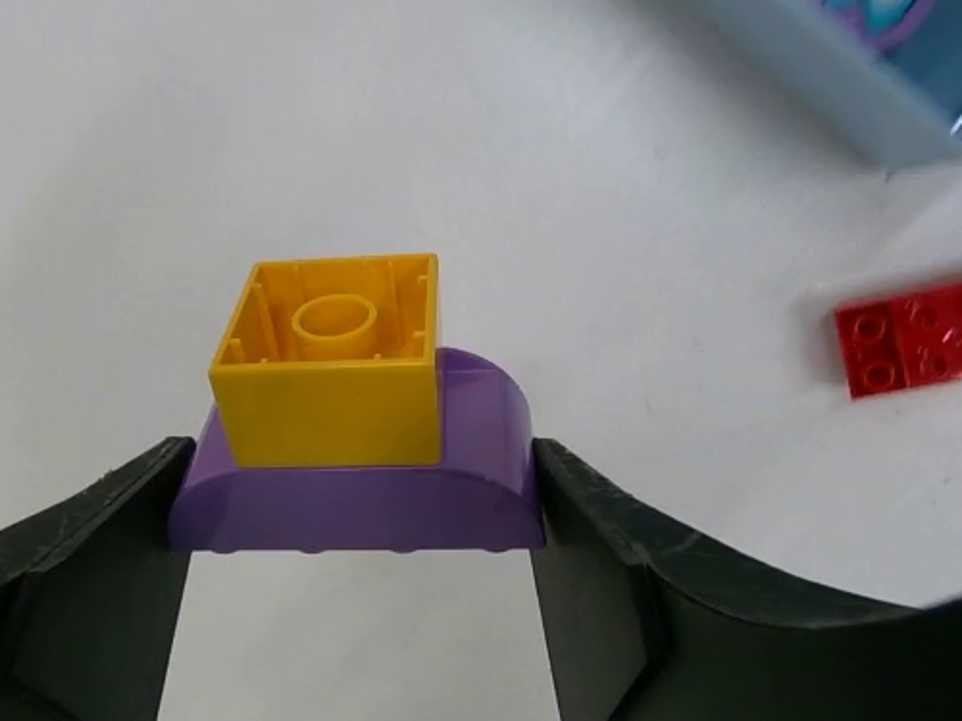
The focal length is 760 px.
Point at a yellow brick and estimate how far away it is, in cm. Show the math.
Pixel: (324, 370)
Opposite edges: (212, 364), (435, 359)
Span in pixels = √((435 − 212)² + (364 − 359)²) = 223 px
True span ≈ 3.3 cm
Distance from the camera = focal length × true span ÷ span in pixels = 760 × 3.3 ÷ 223 = 11.2 cm
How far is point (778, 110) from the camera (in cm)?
25.4
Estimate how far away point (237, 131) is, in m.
0.312
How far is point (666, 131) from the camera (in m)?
0.265
